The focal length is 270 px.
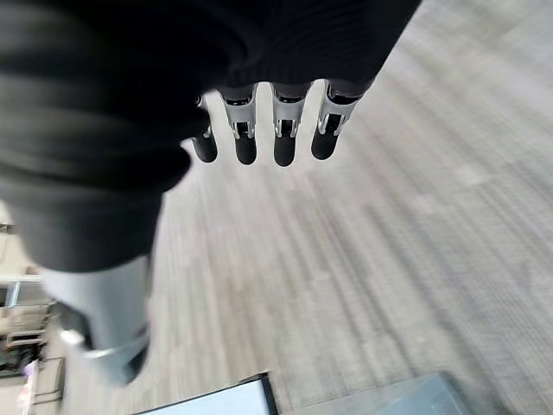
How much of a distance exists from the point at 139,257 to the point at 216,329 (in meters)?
1.231

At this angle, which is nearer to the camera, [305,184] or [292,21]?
[292,21]

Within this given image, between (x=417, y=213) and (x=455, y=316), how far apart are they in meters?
0.237

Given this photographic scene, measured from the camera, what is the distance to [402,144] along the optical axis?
0.706 meters

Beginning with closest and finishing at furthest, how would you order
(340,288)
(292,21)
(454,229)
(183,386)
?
(292,21)
(454,229)
(340,288)
(183,386)

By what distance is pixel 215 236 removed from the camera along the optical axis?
4.251ft

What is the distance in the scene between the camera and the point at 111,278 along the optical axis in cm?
7.8

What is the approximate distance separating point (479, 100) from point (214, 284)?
1108 millimetres

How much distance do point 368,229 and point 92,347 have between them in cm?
73.2

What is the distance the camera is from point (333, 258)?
0.803 meters

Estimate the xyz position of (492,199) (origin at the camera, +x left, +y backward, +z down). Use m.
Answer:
(-0.470, -0.559, -0.043)

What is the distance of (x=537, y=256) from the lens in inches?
19.54

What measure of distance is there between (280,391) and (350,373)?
28.6 cm

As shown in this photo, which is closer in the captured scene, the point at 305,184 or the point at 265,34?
the point at 265,34

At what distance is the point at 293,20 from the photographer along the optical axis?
0.049 metres

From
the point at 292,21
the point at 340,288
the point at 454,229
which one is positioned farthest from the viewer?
the point at 340,288

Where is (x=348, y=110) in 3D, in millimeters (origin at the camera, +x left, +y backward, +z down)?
(-34, -109, -44)

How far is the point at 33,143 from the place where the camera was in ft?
0.135

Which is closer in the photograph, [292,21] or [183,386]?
[292,21]

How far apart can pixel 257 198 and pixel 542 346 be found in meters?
0.874

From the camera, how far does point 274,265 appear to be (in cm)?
98.0

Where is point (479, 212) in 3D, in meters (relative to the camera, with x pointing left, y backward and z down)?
(-0.452, -0.571, -0.017)

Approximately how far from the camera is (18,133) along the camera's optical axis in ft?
0.132
